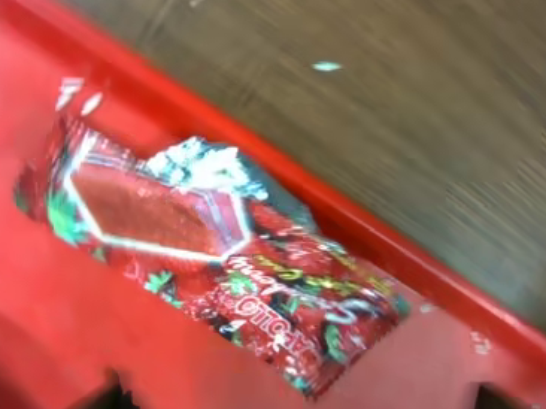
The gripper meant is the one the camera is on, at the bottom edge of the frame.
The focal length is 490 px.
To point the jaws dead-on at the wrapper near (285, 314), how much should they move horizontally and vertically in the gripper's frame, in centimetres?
left: 0.6, then down: 2.7
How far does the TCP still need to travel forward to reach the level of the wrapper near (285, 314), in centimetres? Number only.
6.9
